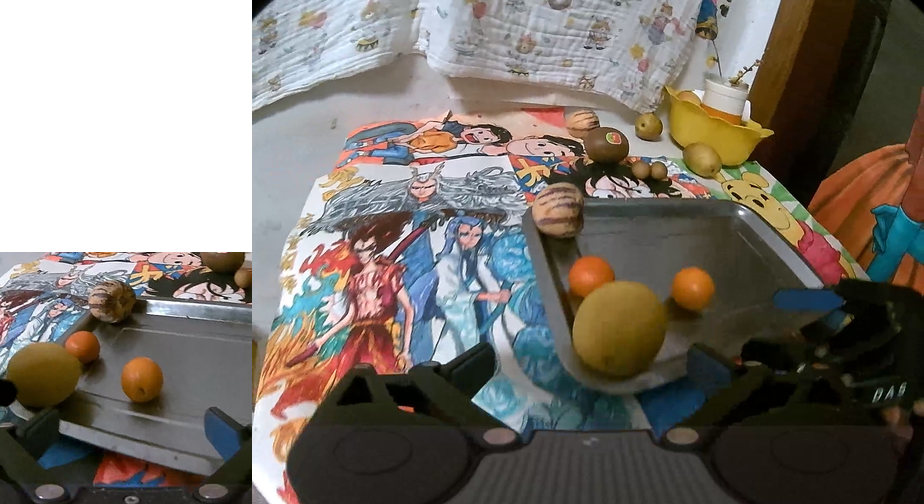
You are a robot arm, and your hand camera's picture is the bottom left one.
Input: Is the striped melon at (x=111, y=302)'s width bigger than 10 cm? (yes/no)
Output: no
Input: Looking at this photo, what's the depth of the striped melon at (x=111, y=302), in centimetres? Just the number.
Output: 29.9
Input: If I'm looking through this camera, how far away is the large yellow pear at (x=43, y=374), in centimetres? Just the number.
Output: 20.5
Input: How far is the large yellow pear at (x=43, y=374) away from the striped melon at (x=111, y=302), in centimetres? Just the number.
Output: 12.5
